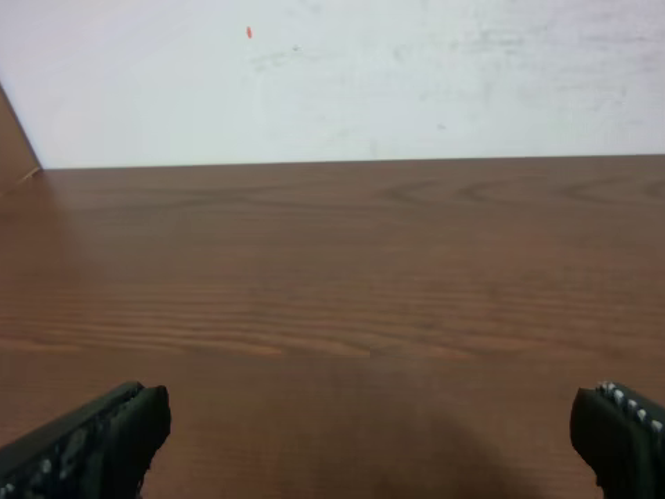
<question>What's nearer the camera in this picture, the surface at 65,142 or the wall near 509,69?
[a] the surface at 65,142
[b] the wall near 509,69</question>
<answer>[b]</answer>
<question>Find the depth of the surface at 518,277.
[a] 368 millimeters
[b] 210 millimeters
[c] 120 millimeters</question>
<answer>[a]</answer>
<question>Work out how far the surface at 525,431 is from the camera's viewpoint.
[a] 142 millimeters
[b] 252 millimeters</question>
<answer>[b]</answer>
